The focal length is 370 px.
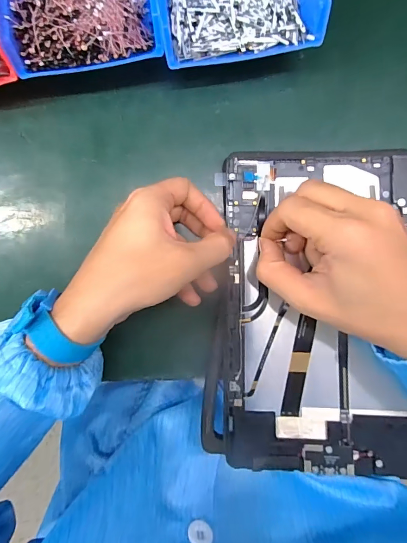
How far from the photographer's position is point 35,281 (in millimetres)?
322

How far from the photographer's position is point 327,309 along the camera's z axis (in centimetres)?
25.2

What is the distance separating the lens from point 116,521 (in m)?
0.275

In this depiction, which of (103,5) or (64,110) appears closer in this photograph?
(103,5)

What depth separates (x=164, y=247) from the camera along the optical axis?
9.62 inches

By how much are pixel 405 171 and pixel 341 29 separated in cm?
14.0

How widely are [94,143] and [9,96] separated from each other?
0.289 ft

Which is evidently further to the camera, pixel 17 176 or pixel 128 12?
pixel 17 176

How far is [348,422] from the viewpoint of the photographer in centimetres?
30.6

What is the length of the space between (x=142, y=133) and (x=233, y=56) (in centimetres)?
10.1

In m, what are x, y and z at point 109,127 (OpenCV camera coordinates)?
(-0.087, -0.133, 0.314)

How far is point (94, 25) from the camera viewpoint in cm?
26.7

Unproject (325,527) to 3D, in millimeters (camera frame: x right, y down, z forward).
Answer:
(99, 211, 349)

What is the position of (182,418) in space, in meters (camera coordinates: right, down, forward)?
(-0.023, 0.135, 0.368)

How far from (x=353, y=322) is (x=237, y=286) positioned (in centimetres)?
8.7

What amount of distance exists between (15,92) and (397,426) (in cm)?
41.5

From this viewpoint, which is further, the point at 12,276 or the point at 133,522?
the point at 12,276

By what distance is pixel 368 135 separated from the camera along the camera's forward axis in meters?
0.316

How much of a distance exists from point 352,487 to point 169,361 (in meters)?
0.211

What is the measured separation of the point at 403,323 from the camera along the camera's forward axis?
23.6 cm

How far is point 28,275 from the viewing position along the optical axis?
1.050ft
